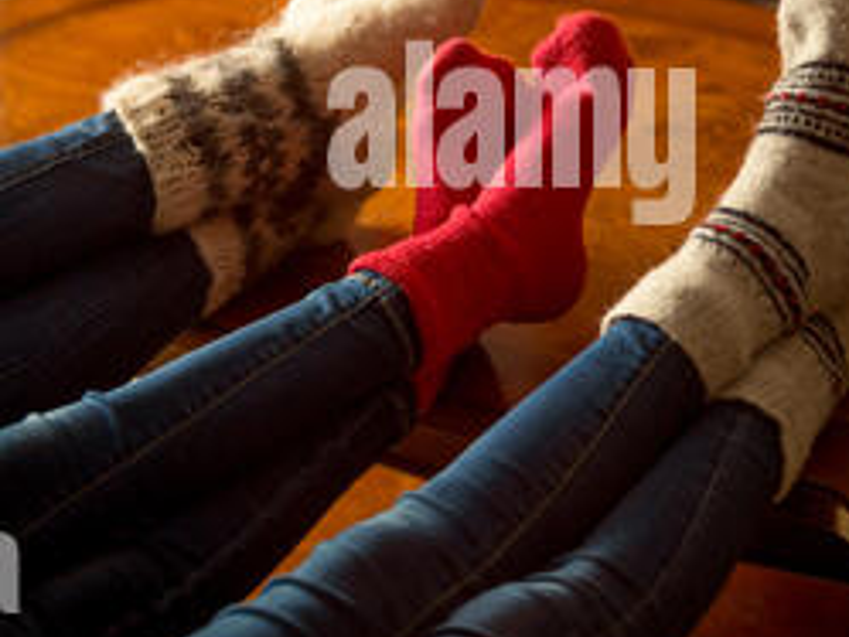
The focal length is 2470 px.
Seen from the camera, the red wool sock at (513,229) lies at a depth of 154.9 centimeters.
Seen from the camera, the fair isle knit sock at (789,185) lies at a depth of 152.7 centimeters.
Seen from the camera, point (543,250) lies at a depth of 156.5 centimeters.
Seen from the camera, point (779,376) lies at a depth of 141.9 centimeters.
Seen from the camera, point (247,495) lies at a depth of 138.4 centimeters.
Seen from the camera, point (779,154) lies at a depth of 154.5 centimeters.
